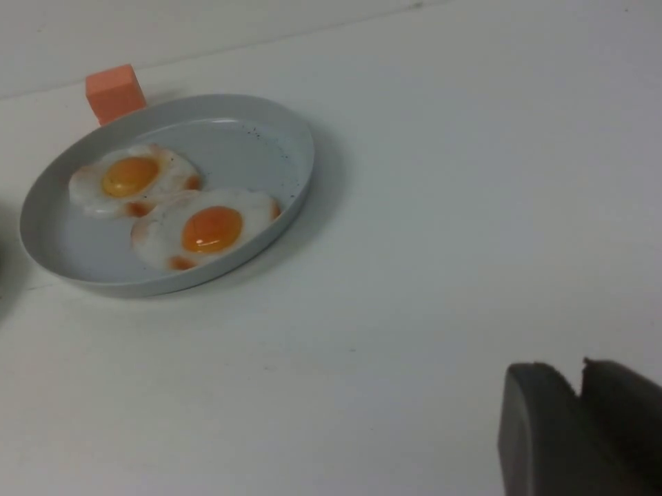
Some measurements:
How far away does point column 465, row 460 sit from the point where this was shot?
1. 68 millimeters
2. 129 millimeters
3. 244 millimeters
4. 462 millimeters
3. 244 millimeters
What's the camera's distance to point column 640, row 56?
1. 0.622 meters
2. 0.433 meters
2. 0.433 meters
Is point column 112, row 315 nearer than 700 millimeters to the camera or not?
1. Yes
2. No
1. Yes
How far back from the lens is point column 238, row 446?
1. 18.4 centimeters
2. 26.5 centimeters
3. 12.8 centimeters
2. 26.5 centimeters
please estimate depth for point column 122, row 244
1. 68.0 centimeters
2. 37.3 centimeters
2. 37.3 centimeters
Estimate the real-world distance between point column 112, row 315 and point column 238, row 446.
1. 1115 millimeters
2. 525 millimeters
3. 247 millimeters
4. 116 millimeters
4. 116 millimeters
